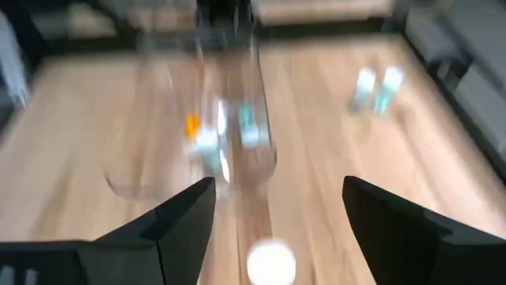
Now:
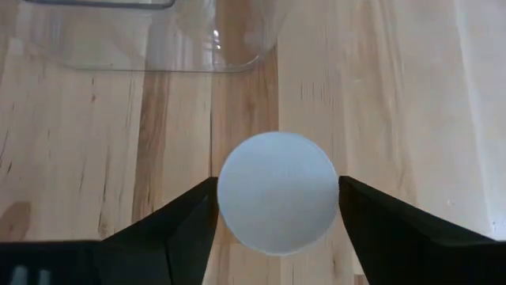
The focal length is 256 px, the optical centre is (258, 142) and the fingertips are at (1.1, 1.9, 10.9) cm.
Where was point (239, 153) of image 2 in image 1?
[255, 253]
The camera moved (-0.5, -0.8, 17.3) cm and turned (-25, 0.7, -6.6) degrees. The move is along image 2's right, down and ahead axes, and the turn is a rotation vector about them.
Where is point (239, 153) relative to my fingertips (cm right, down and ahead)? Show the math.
Same point in image 1: (255, 253)
Lens distortion: small, but the point shifts too little to triangulate reliably
Estimated depth ≈ 9.7 cm
Right of the camera = (x − centre x) × depth / focal length = (239 − 258) × 9.7 / 256 = -0.7 cm
Down from the camera = (y − centre y) × depth / focal length = (153 − 142) × 9.7 / 256 = 0.4 cm
Offset = (right, down, depth) − fingertips = (-0.7, 0.4, 9.7) − (1.1, 1.9, 10.9) = (-1.8, -1.5, -1.2) cm
Would closing now pinch that exact spot? maybe
